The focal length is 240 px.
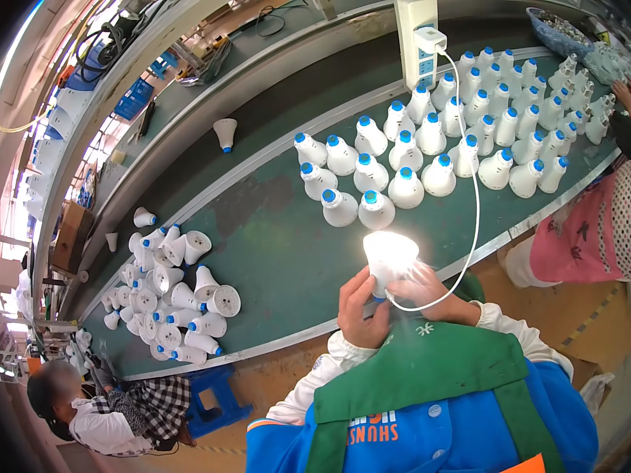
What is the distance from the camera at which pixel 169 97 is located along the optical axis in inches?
33.50

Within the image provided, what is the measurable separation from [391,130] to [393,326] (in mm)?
348

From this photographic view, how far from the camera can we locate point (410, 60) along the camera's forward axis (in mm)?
322

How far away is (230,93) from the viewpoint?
1.855ft

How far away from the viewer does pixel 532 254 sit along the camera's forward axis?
59.9 centimetres

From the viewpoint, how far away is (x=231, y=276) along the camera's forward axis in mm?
511

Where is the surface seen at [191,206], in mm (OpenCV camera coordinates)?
(-341, -83, 600)

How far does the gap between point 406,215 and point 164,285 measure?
553 millimetres

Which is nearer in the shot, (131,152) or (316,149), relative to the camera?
(316,149)

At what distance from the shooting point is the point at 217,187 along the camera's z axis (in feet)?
1.891

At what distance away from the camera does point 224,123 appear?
1.808 ft

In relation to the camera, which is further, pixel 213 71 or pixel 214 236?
pixel 213 71

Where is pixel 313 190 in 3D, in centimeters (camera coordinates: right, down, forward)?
(-0.5, -8.6, 44.6)

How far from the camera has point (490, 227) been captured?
35.0 centimetres

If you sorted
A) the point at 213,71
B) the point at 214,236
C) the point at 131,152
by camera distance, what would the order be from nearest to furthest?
the point at 214,236 → the point at 213,71 → the point at 131,152

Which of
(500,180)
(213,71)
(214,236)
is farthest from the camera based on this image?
(213,71)

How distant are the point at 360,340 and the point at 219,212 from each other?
0.445 metres

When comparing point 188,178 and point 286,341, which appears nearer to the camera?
point 286,341

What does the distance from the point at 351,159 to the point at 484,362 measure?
0.384m

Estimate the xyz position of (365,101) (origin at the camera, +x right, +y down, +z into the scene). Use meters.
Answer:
(0.109, -0.304, 0.473)

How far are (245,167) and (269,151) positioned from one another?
0.239 ft

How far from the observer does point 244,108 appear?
61.1 centimetres

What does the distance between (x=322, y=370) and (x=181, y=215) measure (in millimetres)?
550
